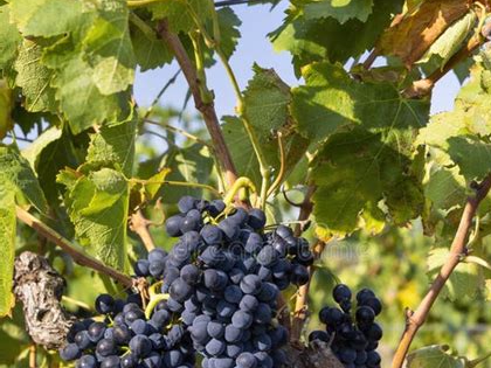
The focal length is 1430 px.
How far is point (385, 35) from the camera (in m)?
1.087
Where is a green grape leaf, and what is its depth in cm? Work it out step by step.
Location: (350, 104)
Endpoints: (292, 97), (428, 111)
Apparent size = √((428 − 292)² + (111 − 97)²) = 137 px
Physical size ≈ 9.7 cm
Depth = focal length × physical size ÷ apparent size = 1430 × 9.7 ÷ 137 = 101.2 cm
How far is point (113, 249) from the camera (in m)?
1.022
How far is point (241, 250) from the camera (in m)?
0.945
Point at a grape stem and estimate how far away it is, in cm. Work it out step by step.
Location: (201, 103)
Endpoints: (164, 19), (234, 182)
Apparent size = √((234 − 164)² + (182 − 19)²) = 177 px
Physical size ≈ 12.6 cm
Depth = focal length × physical size ÷ apparent size = 1430 × 12.6 ÷ 177 = 101.8 cm
